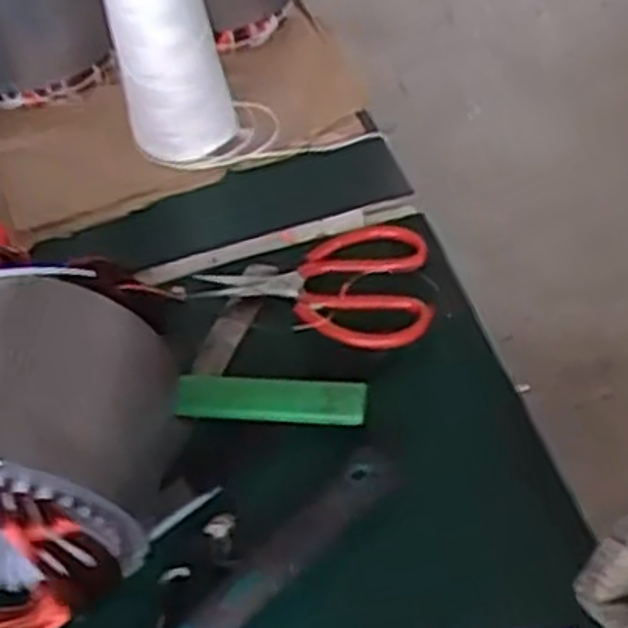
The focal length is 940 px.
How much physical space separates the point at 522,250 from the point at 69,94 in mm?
1105

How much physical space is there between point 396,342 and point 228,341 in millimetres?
110

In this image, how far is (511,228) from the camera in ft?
5.614

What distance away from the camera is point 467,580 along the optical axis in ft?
1.638

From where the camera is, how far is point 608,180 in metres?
1.811

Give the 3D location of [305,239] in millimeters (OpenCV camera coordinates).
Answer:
(-6, -52, 663)

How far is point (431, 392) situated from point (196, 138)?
271 mm

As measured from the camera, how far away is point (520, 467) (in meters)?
0.533

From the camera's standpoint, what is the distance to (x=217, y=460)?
0.555m

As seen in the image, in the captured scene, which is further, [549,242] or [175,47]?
[549,242]

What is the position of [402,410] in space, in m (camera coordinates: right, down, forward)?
(0.053, 0.057, 0.562)

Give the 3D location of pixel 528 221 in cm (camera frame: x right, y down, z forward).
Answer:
(39.6, -17.1, 173.3)

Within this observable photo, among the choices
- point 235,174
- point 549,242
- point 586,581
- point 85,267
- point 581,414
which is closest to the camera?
point 586,581

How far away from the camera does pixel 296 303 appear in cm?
61.4

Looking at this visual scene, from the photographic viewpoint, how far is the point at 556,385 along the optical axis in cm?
145.4

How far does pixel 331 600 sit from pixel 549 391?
1018 millimetres

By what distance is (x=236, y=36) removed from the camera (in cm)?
79.0

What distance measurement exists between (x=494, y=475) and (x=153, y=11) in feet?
1.180

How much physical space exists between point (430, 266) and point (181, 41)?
0.740 feet

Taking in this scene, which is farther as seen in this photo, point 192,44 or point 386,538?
point 192,44

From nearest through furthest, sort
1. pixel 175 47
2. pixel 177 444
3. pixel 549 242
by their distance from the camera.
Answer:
pixel 177 444 → pixel 175 47 → pixel 549 242

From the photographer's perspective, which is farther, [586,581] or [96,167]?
[96,167]

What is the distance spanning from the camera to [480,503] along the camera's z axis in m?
0.519
